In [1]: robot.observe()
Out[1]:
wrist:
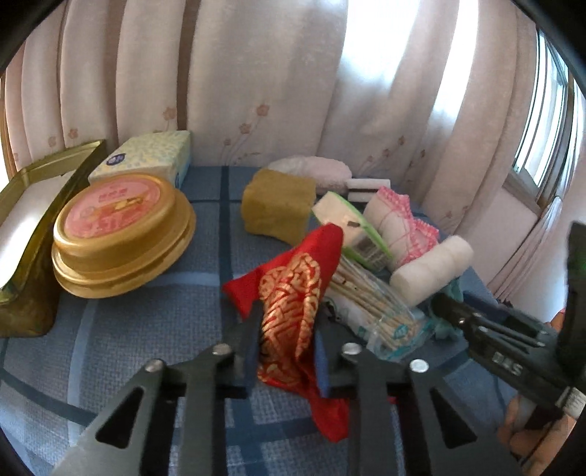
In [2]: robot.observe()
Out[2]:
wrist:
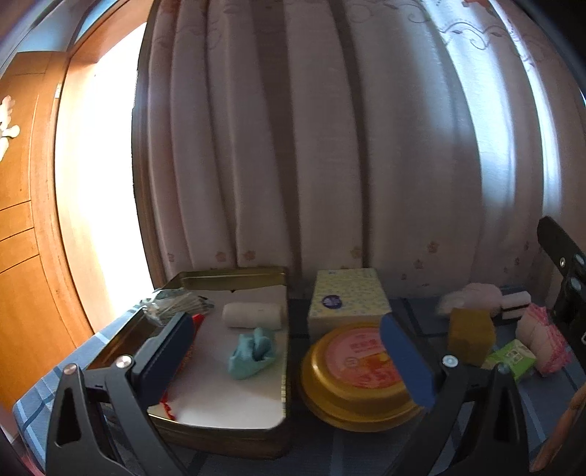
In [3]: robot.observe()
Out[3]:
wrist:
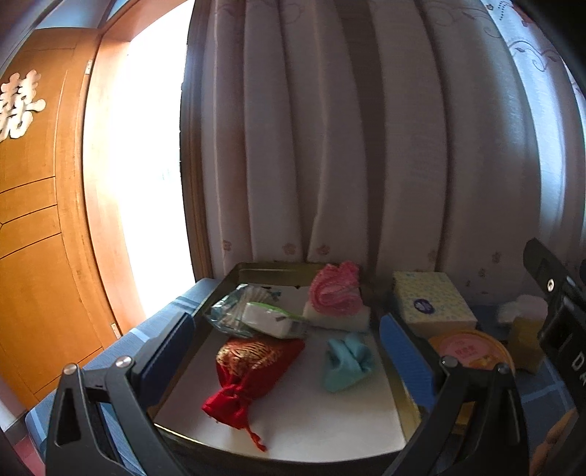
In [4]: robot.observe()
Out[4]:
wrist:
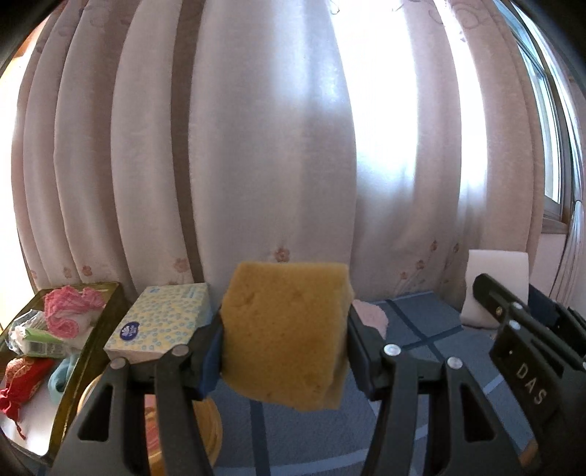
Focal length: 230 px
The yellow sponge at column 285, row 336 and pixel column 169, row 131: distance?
22.9 cm
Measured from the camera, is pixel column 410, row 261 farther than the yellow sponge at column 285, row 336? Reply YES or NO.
YES
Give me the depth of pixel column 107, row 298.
22.0 cm
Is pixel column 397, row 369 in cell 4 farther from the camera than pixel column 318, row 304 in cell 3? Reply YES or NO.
NO
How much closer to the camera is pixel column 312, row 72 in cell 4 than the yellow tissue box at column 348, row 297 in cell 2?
6.9 cm
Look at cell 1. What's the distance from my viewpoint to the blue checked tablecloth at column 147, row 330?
11.8 cm
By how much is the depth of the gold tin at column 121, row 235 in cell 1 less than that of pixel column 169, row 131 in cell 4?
8.7 cm
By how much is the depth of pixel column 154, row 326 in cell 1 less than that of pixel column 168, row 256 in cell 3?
65.4 cm
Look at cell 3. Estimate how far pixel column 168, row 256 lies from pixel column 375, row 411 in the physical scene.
83.0 cm
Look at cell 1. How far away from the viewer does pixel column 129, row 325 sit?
11.5 cm
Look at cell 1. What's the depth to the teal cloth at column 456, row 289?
14.9 cm
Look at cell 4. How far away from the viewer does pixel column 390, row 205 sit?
26.8 cm
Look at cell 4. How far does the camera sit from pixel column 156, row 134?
18.7 cm
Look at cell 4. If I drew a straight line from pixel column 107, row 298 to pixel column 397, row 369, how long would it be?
31.4 cm
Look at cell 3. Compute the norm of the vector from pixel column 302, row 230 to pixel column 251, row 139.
15.5 cm
